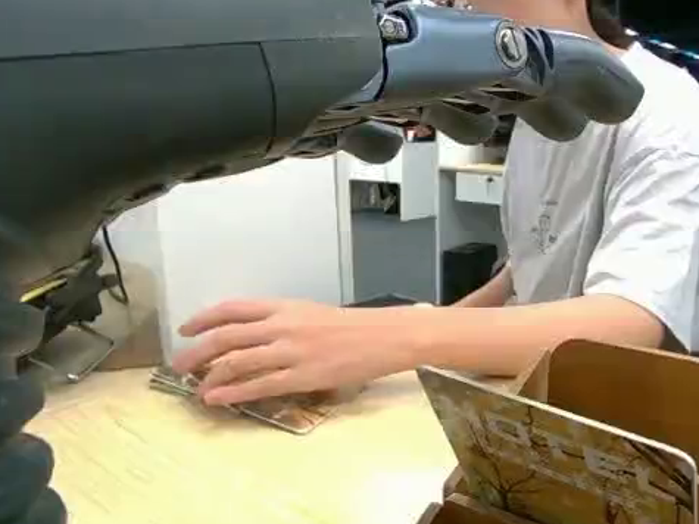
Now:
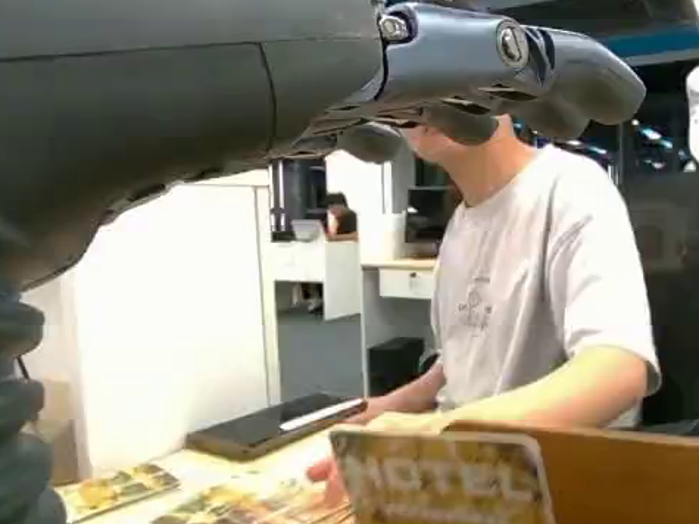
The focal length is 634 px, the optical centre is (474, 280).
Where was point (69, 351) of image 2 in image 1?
[151, 242]
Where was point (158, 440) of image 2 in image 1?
hidden
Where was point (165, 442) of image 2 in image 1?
hidden
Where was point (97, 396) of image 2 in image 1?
[178, 287]
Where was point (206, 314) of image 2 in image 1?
[281, 212]
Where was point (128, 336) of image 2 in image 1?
[206, 230]
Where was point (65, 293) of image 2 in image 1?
hidden
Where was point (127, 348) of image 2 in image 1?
[205, 242]
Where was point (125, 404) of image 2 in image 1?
[204, 296]
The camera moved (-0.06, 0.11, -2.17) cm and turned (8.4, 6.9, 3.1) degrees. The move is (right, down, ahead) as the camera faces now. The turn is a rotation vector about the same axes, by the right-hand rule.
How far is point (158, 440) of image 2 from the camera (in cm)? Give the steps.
Match in image 1: hidden, so can't triangulate
Depth ≈ 53.7 cm
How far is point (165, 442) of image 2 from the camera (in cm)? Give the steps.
Match in image 1: hidden, so can't triangulate
Depth ≈ 54.2 cm
